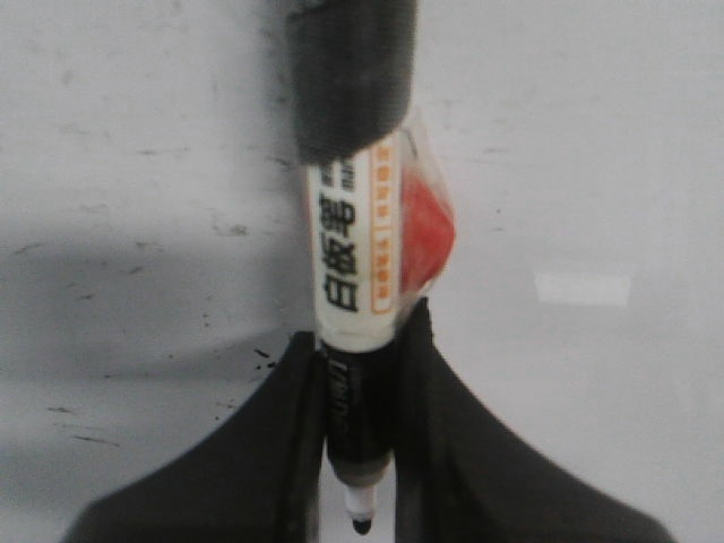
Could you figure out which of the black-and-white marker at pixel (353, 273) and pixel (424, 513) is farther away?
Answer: the black-and-white marker at pixel (353, 273)
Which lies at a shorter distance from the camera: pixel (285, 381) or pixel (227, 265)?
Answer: pixel (285, 381)
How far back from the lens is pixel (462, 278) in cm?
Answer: 12.8 centimetres
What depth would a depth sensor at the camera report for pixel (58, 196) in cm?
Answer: 11.6 centimetres
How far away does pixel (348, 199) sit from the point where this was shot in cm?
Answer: 9.2 centimetres
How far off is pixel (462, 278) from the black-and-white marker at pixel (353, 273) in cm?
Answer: 3.8 centimetres
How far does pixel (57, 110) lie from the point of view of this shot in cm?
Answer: 10.6 centimetres
